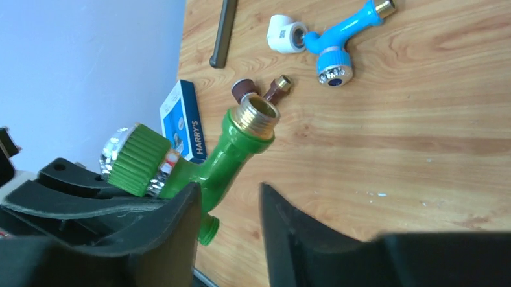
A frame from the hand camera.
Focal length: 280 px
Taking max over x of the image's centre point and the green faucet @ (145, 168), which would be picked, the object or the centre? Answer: the centre
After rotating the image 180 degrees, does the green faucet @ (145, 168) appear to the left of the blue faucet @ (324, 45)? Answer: no
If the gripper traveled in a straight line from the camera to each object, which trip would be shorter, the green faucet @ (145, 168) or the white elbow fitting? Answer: the green faucet
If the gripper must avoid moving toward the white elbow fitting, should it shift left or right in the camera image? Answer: left
